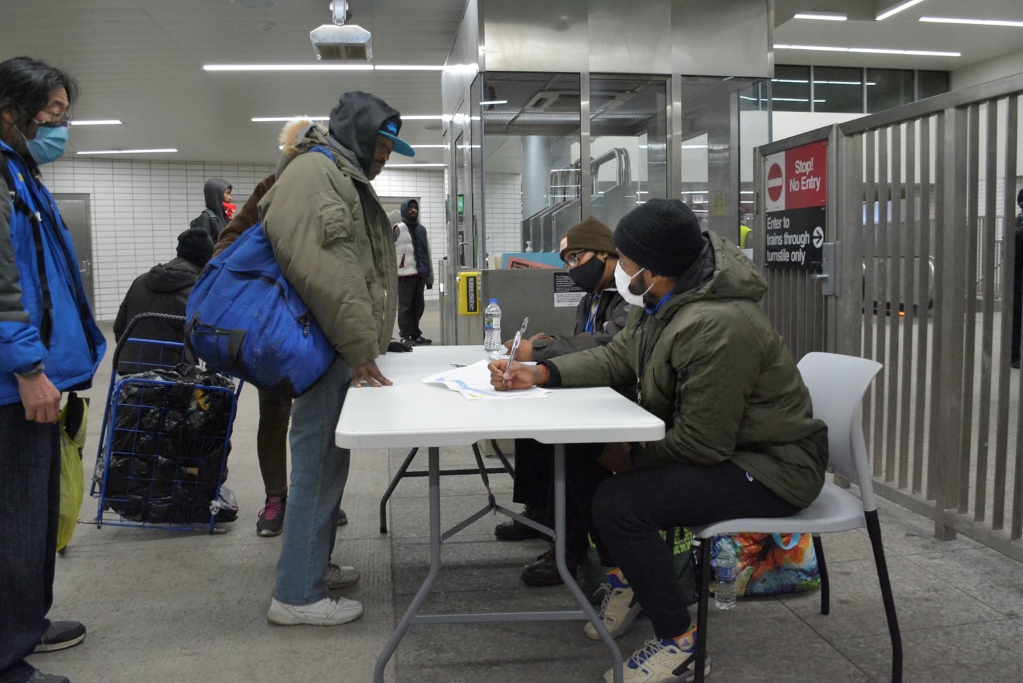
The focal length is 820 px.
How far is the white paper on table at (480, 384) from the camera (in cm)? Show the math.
Edges: (423, 380), (548, 393)
Real span ≈ 35.6 cm
Span in pixels = √((548 − 423)² + (393 − 380)²) = 126 px
Depth = focal length × real span / span in pixels = 820 × 35.6 / 126 = 231.7 cm
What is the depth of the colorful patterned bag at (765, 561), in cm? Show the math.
Edges: (712, 565), (817, 565)
Real span ≈ 33.3 cm
Span in pixels = 817 − 712 = 105 px
Depth = focal length × real span / span in pixels = 820 × 33.3 / 105 = 260.1 cm
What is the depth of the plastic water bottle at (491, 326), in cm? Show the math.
Edges: (492, 298), (493, 353)
Real span ≈ 26.8 cm
Span in pixels = √((493 − 492)² + (353 − 298)²) = 55 px
Depth = focal length × real span / span in pixels = 820 × 26.8 / 55 = 399.6 cm
